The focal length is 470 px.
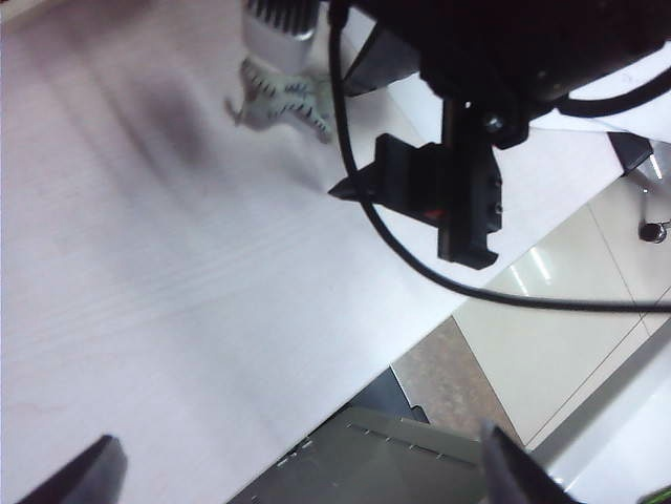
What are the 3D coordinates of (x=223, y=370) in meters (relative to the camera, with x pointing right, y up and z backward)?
(-0.060, -0.058, -0.237)

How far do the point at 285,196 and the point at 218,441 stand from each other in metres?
0.128

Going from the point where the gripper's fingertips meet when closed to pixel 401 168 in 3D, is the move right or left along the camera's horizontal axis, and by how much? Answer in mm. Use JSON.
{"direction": "right", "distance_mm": 30}

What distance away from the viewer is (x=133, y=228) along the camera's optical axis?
22.4 cm

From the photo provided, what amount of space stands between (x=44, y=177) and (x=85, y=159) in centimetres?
1.9

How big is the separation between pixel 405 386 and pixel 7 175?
3.370ft

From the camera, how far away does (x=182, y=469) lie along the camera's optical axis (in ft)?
0.739

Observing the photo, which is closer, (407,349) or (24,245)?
(24,245)

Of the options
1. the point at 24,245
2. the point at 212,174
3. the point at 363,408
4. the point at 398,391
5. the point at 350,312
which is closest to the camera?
the point at 24,245

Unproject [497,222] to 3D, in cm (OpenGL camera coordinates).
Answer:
(5.9, 1.2, -18.4)

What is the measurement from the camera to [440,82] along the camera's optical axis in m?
0.172

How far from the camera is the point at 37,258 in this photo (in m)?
0.207

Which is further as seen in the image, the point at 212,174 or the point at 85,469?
the point at 212,174

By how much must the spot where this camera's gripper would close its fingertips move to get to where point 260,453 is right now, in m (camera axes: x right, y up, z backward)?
(-0.033, -0.063, -0.146)

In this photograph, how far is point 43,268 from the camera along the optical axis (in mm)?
207

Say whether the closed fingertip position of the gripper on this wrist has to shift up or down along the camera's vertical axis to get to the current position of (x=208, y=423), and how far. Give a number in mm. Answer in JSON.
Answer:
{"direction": "down", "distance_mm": 45}

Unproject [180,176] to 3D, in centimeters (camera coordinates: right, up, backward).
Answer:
(-8.0, 3.8, -23.5)

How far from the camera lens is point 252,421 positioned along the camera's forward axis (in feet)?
0.789

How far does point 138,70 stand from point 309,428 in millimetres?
199

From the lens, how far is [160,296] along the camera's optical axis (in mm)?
227

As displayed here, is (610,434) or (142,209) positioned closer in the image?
(142,209)

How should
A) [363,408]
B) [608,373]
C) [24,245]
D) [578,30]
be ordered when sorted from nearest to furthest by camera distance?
1. [578,30]
2. [24,245]
3. [363,408]
4. [608,373]

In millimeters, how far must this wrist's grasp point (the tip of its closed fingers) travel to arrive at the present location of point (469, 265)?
98

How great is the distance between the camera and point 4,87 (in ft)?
0.675

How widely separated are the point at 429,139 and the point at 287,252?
0.392 feet

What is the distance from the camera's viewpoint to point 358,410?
34.40 inches

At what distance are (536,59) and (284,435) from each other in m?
0.204
